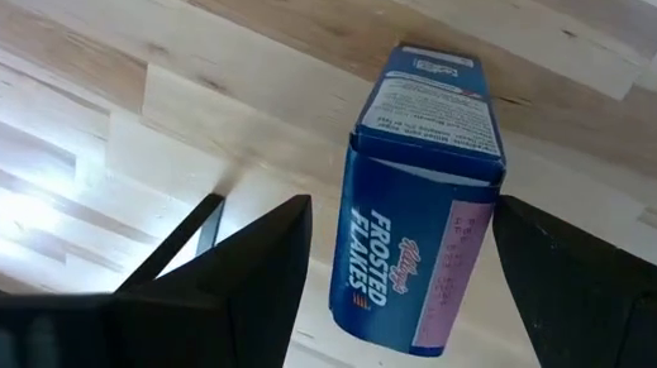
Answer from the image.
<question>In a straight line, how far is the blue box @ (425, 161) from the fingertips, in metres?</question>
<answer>0.017</answer>
